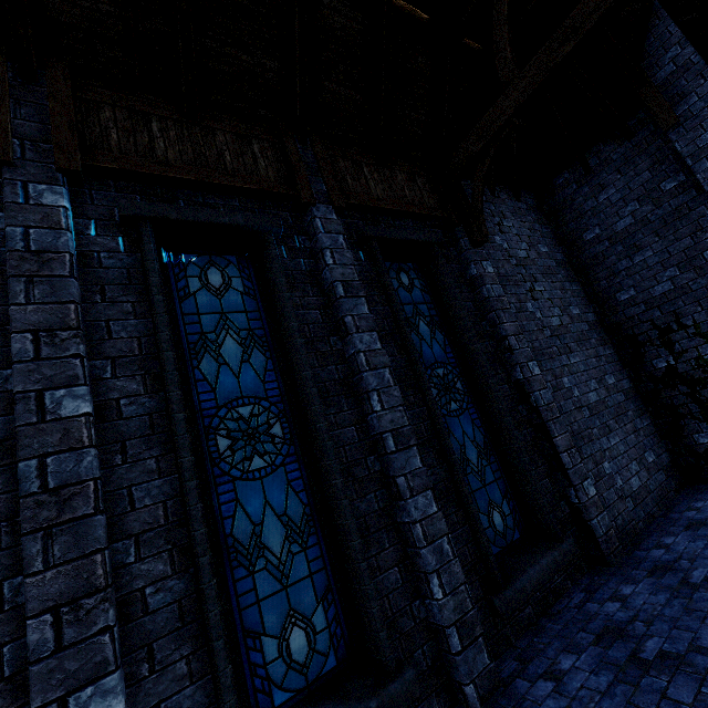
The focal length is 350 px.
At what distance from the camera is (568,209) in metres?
8.27

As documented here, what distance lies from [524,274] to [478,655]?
6134 mm

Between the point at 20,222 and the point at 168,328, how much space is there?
1397mm

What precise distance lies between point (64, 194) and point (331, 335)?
2.93 meters

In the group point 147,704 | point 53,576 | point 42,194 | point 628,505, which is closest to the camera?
point 53,576

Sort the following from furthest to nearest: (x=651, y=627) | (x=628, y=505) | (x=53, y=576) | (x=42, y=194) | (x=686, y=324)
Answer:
(x=686, y=324) > (x=628, y=505) > (x=651, y=627) > (x=42, y=194) > (x=53, y=576)

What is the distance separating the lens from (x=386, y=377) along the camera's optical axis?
425 centimetres

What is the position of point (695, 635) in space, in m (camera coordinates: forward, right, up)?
(3.34, 3.22, -2.65)

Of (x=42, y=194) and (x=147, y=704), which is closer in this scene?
(x=147, y=704)

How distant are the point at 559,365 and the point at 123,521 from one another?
664cm

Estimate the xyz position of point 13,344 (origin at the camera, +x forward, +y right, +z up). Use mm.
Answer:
(2648, -2545, 70)

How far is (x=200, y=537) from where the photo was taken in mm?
2883

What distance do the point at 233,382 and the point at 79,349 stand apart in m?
1.40

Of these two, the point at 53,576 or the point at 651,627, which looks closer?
the point at 53,576

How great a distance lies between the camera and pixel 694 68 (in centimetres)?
611

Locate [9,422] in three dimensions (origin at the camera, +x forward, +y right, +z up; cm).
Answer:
(268, -261, -51)

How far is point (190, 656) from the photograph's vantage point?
8.76 feet

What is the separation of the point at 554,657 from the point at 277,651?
2821 mm

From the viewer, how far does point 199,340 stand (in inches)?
152

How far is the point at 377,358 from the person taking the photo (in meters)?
4.29

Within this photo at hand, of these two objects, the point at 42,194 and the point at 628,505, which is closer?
the point at 42,194

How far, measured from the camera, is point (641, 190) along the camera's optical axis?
7121mm

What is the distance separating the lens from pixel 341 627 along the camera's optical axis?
3453 millimetres
